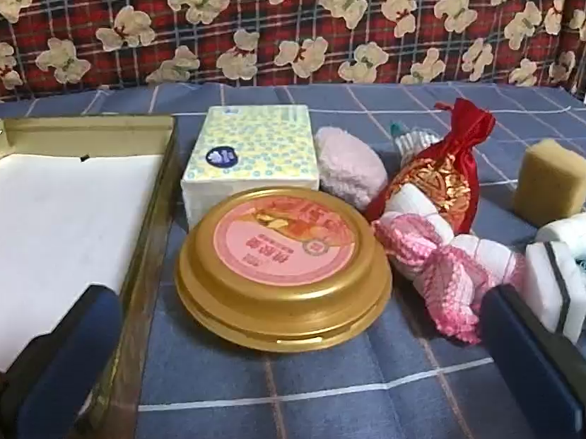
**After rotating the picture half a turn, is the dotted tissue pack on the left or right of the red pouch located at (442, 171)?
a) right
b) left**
a) right

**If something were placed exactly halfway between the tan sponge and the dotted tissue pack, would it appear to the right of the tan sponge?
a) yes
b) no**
b) no

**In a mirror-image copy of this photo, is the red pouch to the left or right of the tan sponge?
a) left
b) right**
b) right

